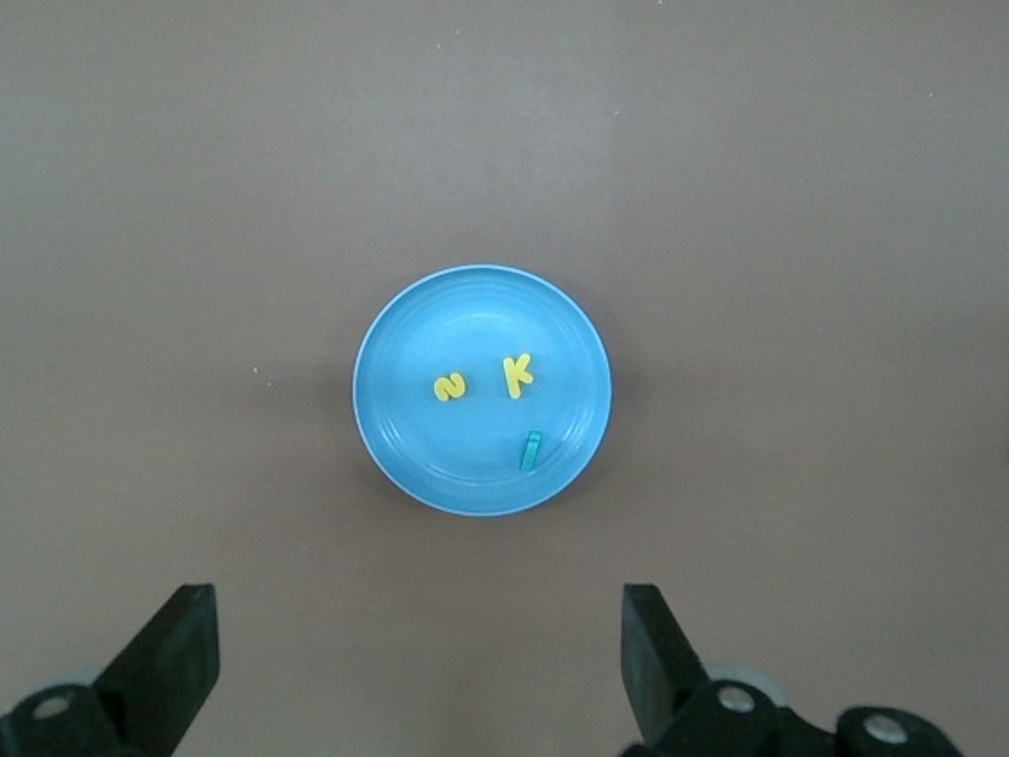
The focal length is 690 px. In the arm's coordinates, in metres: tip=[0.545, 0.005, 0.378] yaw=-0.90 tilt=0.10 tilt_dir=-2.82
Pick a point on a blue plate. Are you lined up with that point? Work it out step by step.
Blue plate: at (477, 442)
Spot straight below the gripper: (468, 329)
Error right in the picture ~ 0.006 m
Error up in the picture ~ -0.093 m
Picture right, in the arm's axes = (cos(yaw), sin(yaw)) = (cos(-0.90), sin(-0.90)) = (0.622, -0.783)
Picture up, in the arm's axes = (-sin(yaw), cos(yaw)) = (0.783, 0.622)
Move = error right * picture right + error up * picture up = 0.006 * (0.622, -0.783) + (-0.093) * (0.783, 0.622) = (-0.069, -0.063) m
New position = tip + move = (0.545, 0.005) + (-0.069, -0.063) = (0.476, -0.058) m
Length of the move = sqrt((-0.069)**2 + (-0.063)**2) = 0.093 m
Lined up (within 0.02 m)? 0.093 >= 0.02, so no
